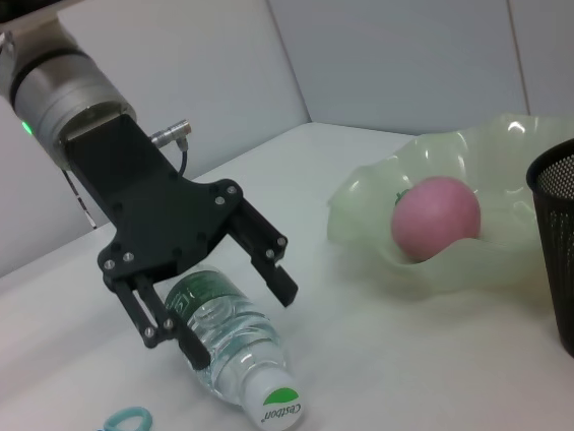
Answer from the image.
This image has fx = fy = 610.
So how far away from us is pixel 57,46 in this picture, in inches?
Close to 13.9 in.
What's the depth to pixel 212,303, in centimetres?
40.9 cm.
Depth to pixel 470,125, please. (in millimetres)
Roughly 652 mm.
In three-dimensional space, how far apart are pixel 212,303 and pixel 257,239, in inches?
About 3.2 in apart.
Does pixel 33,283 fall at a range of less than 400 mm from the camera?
Nope
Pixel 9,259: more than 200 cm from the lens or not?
Nope
